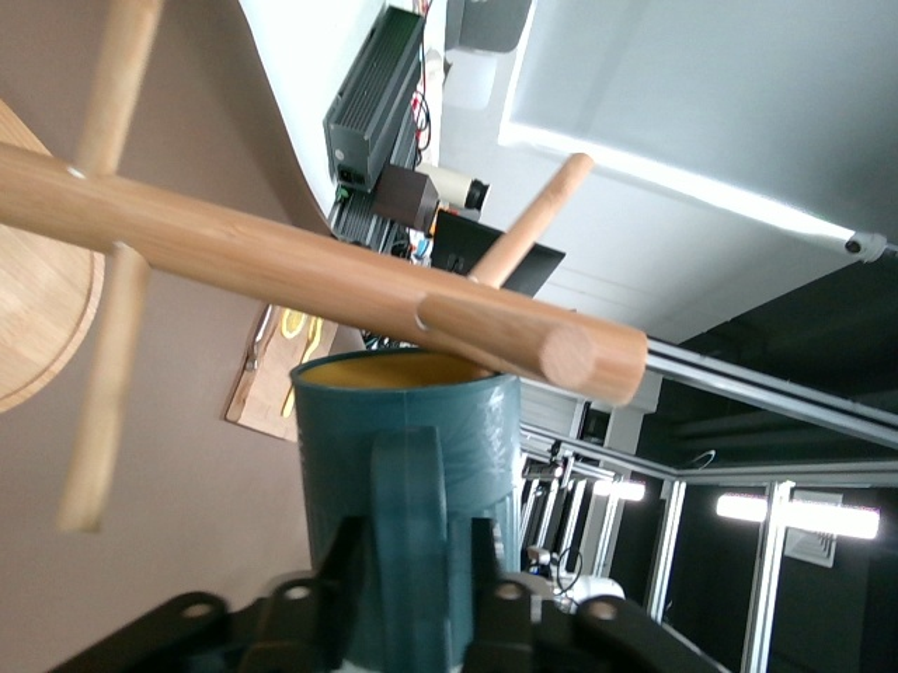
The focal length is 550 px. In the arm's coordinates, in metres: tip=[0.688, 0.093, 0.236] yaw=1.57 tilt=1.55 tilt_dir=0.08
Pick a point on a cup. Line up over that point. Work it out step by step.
Cup: pixel (406, 422)
Spot straight below the gripper: (316, 518)
Error right in the picture ~ 0.039 m
Error up in the picture ~ 0.019 m
Picture right, in the arm's axes = (cos(yaw), sin(yaw)) = (cos(1.57), sin(1.57)) = (0.001, 1.000)
Picture up, in the arm's axes = (-sin(yaw), cos(yaw)) = (-1.000, 0.001)
Move = error right * picture right + error up * picture up = 0.039 * (0.001, 1.000) + 0.019 * (-1.000, 0.001) = (-0.019, 0.039) m
Goal = tip + move = (0.688, 0.093) + (-0.019, 0.039) = (0.669, 0.132) m
Distance to move = sqrt((-0.019)**2 + 0.039**2) = 0.043 m
Lined up before the move (within 0.02 m)? 0.043 >= 0.02, so no
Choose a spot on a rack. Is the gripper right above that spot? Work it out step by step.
Rack: pixel (310, 275)
Spot straight below the gripper: (316, 518)
Error right in the picture ~ 0.070 m
Error up in the picture ~ 0.010 m
Picture right, in the arm's axes = (cos(yaw), sin(yaw)) = (cos(1.57), sin(1.57)) = (0.001, 1.000)
Picture up, in the arm's axes = (-sin(yaw), cos(yaw)) = (-1.000, 0.001)
Move = error right * picture right + error up * picture up = 0.070 * (0.001, 1.000) + 0.010 * (-1.000, 0.001) = (-0.010, 0.070) m
Goal = tip + move = (0.688, 0.093) + (-0.010, 0.070) = (0.678, 0.163) m
Distance to move = sqrt((-0.010)**2 + 0.070**2) = 0.071 m
Lined up (within 0.02 m)? 0.071 >= 0.02, so no
